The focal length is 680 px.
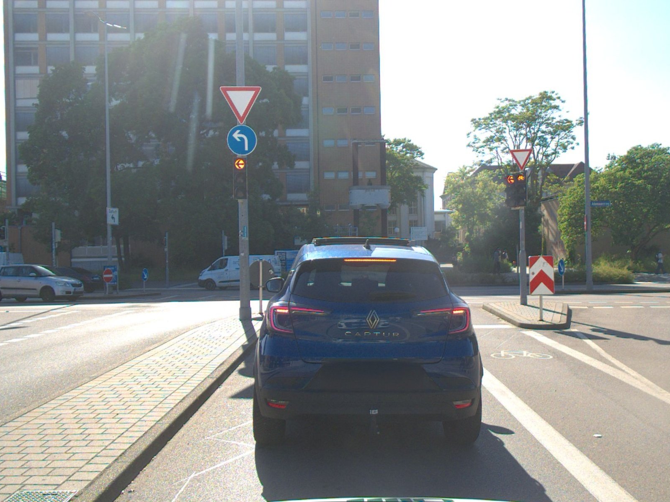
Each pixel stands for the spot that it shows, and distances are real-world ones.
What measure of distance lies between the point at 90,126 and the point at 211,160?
8861 millimetres

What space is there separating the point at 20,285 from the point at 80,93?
88.6 feet

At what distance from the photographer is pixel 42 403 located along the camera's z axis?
22.7ft

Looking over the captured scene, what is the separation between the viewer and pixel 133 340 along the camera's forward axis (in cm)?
1197

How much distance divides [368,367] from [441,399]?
1.83ft

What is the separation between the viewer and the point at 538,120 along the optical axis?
220 ft

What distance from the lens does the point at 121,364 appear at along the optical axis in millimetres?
8537

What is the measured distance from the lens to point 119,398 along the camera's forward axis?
6468 millimetres

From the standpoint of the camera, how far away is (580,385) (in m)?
7.61

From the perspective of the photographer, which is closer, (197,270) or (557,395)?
(557,395)

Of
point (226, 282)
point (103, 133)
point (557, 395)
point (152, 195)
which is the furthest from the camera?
point (103, 133)

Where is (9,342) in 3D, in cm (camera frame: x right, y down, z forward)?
(-588, 158, 1251)

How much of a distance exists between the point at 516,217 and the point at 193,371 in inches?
1302

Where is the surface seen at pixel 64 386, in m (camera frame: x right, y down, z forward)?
(-3.07, 1.47, 7.82)

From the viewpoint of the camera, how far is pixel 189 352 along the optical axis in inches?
368

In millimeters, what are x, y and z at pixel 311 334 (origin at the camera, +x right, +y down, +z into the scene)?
(-167, 570, 4884)

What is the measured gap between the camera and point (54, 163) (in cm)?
5081

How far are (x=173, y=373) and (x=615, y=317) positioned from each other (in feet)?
34.5

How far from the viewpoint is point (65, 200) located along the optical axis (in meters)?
46.8

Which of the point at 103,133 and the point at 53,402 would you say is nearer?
the point at 53,402

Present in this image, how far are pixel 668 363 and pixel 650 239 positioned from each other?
167 ft

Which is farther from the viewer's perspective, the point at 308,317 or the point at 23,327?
the point at 23,327

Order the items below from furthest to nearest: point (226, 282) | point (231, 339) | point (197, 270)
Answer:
1. point (197, 270)
2. point (226, 282)
3. point (231, 339)
